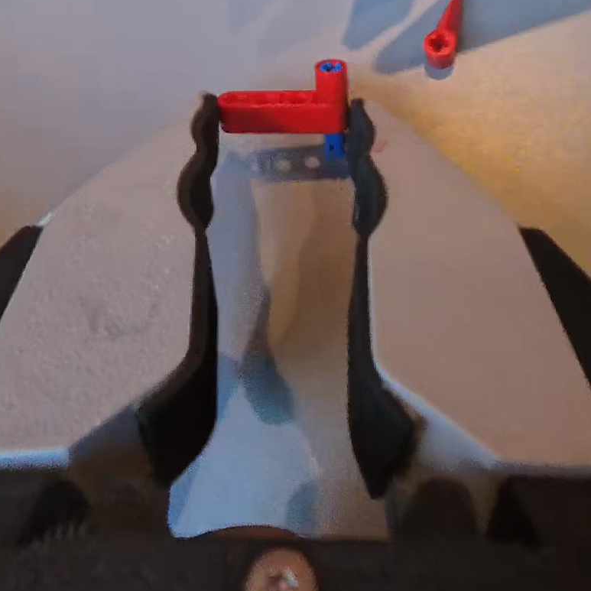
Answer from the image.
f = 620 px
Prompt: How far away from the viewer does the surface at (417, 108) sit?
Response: 151 millimetres.

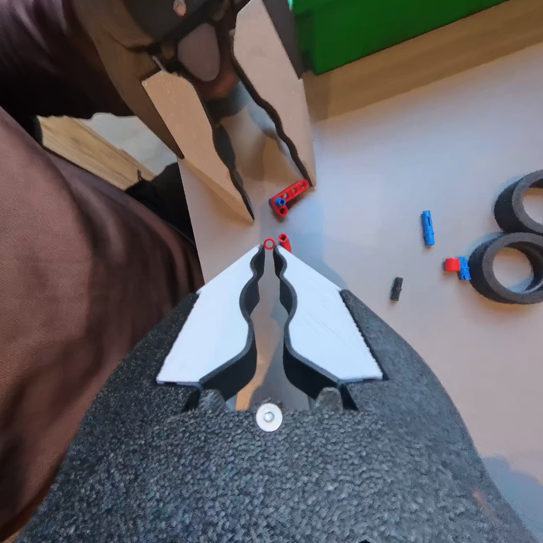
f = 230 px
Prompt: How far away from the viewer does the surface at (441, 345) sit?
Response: 148 millimetres.

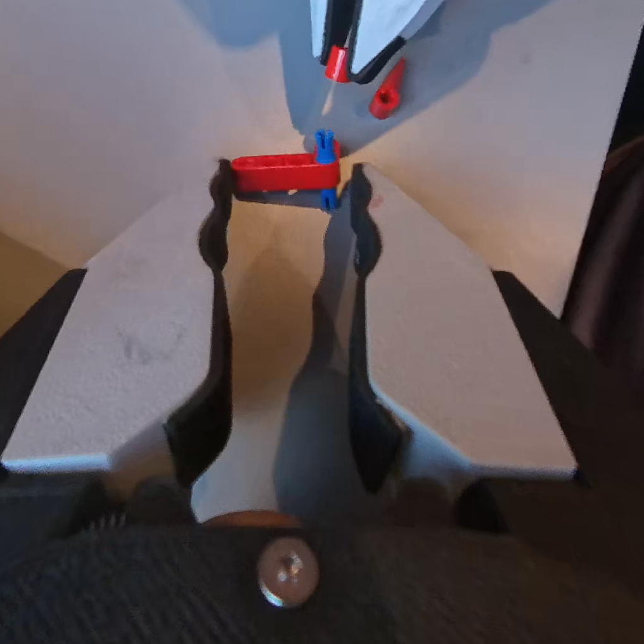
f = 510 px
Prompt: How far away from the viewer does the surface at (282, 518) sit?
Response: 148 millimetres.

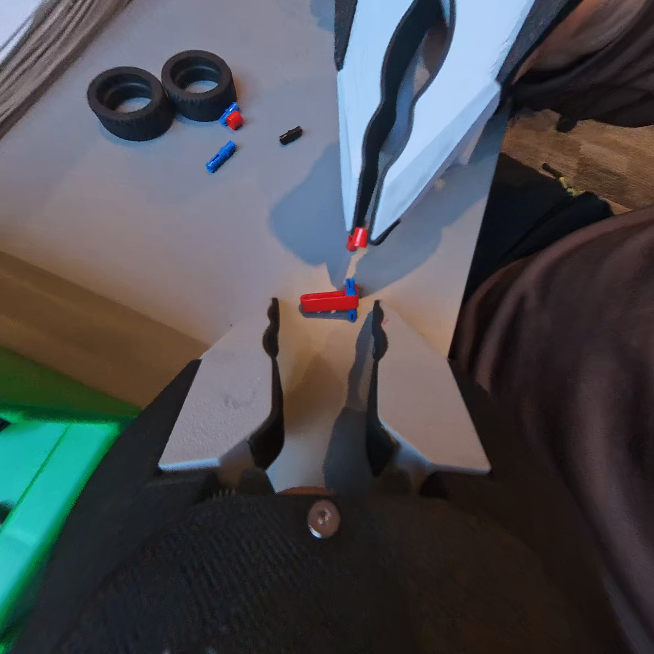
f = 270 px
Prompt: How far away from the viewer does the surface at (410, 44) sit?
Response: 108 millimetres.

